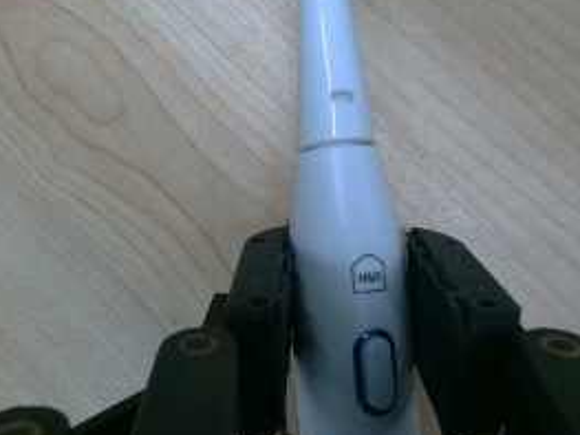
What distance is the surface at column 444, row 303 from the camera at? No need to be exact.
Roughly 7 cm
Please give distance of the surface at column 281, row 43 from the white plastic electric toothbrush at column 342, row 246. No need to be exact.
Roughly 5 cm
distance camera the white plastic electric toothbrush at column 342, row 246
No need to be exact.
Roughly 8 cm
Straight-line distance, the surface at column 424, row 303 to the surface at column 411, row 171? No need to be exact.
Roughly 4 cm
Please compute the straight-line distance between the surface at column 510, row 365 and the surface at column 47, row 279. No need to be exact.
Roughly 10 cm
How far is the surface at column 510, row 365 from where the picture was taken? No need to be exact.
Roughly 7 cm
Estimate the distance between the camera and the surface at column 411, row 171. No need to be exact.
Roughly 11 cm
